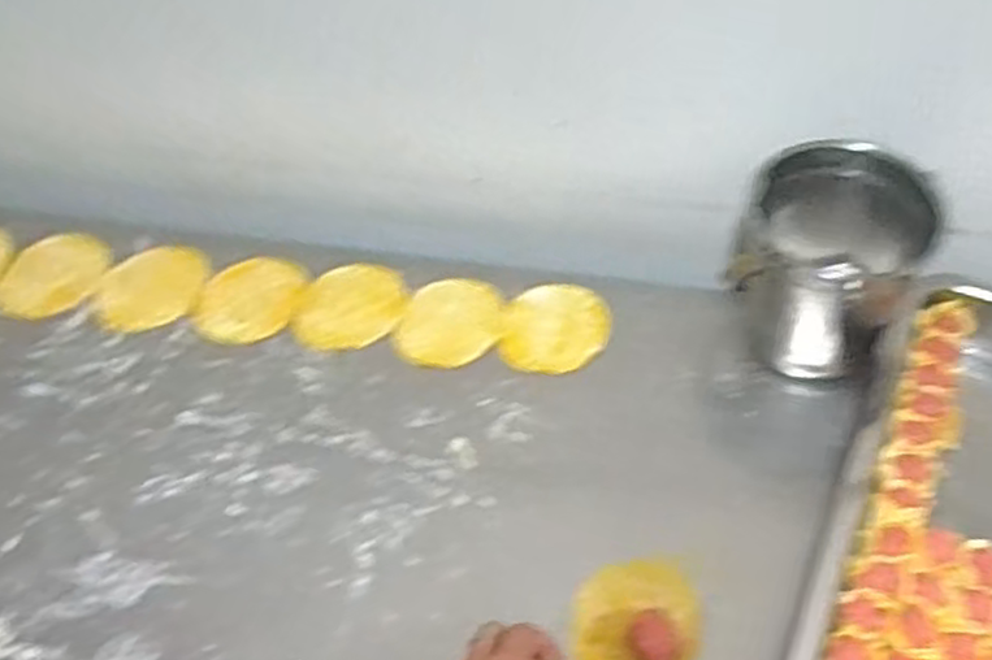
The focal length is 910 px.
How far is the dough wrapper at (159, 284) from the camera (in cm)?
74.7
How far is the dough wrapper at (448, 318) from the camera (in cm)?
72.4
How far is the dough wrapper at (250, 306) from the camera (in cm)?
73.9
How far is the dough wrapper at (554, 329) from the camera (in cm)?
72.4
